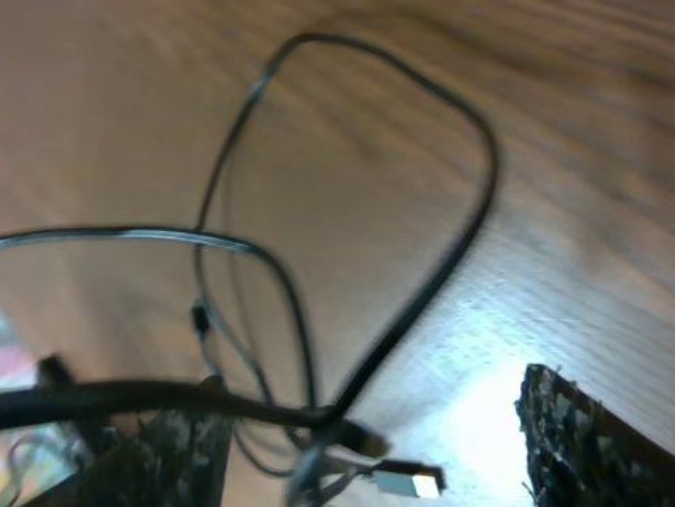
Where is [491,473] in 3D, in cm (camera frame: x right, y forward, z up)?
(7.6, 22.0, -10.9)

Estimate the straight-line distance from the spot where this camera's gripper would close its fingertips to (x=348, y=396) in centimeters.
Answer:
18.5

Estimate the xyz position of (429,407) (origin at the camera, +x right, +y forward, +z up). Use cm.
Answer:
(4.9, 23.7, -8.1)

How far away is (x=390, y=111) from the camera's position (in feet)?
0.73

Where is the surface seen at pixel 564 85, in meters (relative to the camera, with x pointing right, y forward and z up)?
(0.089, 0.173, 0.066)

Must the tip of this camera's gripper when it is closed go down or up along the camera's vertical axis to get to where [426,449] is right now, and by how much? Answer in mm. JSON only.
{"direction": "down", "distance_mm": 71}

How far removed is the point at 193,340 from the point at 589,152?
0.31 metres

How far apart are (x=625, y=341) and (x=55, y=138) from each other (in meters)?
0.51

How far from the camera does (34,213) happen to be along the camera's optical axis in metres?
0.54

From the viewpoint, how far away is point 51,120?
1.536ft

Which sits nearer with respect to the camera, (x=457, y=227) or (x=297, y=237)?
(x=457, y=227)

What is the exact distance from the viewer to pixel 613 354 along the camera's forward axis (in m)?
0.18

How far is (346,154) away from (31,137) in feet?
1.40

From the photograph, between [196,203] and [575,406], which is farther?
[196,203]

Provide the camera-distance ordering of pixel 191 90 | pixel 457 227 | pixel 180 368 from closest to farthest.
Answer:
pixel 457 227, pixel 191 90, pixel 180 368

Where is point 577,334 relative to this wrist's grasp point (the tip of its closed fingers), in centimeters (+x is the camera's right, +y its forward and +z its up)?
(9.5, 9.0, 0.1)

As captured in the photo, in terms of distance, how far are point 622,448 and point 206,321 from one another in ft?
1.05

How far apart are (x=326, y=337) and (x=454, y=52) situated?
0.17 metres

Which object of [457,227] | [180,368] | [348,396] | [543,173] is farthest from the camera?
[180,368]

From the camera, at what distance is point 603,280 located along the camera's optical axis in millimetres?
175

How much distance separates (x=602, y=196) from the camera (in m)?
0.17

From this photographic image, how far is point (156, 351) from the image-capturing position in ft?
1.34

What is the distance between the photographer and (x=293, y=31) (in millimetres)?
255

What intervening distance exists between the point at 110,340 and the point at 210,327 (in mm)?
175

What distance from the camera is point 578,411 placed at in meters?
0.08

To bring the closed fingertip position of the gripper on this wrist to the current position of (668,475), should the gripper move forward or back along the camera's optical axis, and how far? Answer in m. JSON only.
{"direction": "back", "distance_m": 0.036}
